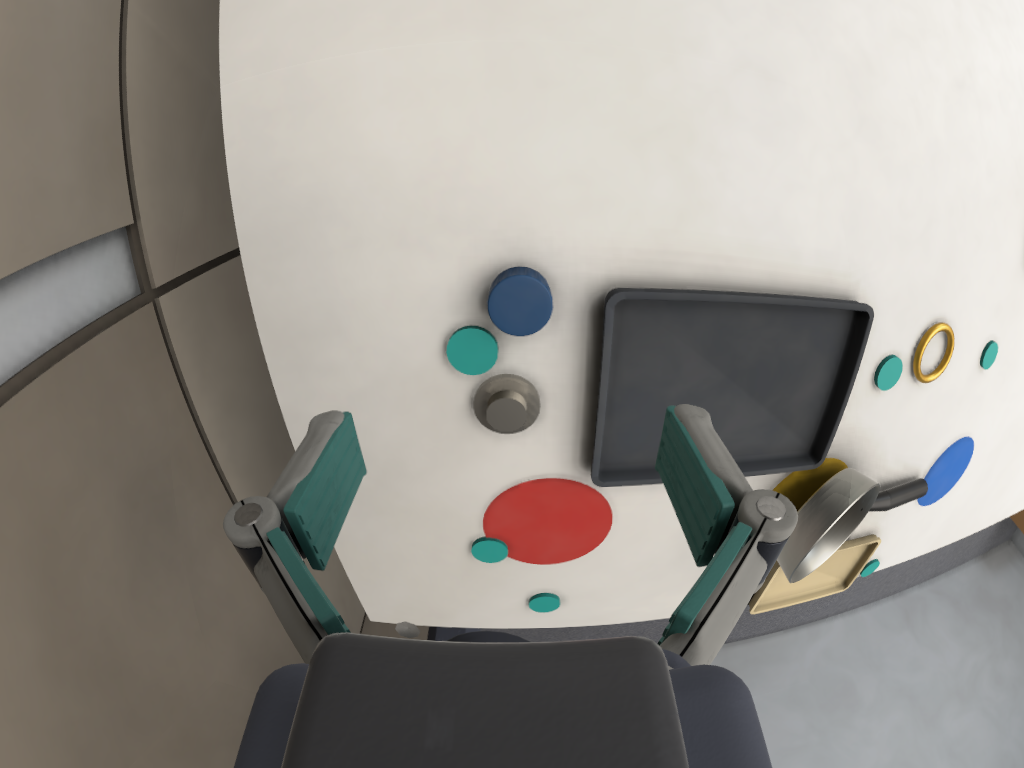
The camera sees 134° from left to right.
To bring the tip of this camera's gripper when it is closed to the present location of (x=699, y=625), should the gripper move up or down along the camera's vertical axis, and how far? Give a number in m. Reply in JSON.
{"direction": "down", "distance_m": 0.026}

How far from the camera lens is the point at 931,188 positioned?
197 millimetres

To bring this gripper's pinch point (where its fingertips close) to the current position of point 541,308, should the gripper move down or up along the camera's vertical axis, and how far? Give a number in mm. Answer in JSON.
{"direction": "up", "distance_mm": 59}

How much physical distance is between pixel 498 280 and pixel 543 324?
3.5 cm

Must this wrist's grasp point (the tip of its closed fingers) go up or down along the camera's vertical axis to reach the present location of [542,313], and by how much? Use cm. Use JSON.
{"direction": "up", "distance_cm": 5.6}

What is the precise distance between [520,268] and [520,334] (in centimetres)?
3.8

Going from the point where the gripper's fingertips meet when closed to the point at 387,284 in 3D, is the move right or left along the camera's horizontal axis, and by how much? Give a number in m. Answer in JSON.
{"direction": "left", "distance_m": 0.074}

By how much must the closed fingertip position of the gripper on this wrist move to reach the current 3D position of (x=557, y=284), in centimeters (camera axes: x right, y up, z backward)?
(2.8, 7.6, -11.6)

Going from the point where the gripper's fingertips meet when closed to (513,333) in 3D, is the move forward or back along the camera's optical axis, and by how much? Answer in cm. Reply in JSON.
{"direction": "forward", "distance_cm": 11.0}

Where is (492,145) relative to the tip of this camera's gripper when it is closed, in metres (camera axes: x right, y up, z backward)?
(-0.010, 0.146, -0.077)

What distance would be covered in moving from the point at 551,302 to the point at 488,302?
3.4cm

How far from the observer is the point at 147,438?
0.361 metres

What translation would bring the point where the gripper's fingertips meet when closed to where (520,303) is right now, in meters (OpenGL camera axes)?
(0.006, 0.061, -0.101)

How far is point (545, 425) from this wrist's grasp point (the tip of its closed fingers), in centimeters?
16.7

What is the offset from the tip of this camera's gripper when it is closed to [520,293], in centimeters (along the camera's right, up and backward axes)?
(0.6, 6.6, -9.8)

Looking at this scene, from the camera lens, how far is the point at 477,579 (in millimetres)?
390

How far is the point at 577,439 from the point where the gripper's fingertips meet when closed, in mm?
178

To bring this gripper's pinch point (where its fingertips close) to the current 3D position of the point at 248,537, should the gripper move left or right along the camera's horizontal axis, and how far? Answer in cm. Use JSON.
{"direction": "left", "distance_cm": 5.8}

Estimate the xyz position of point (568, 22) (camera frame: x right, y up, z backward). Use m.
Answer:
(0.030, 0.192, -0.176)

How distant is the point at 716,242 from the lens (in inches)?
9.24
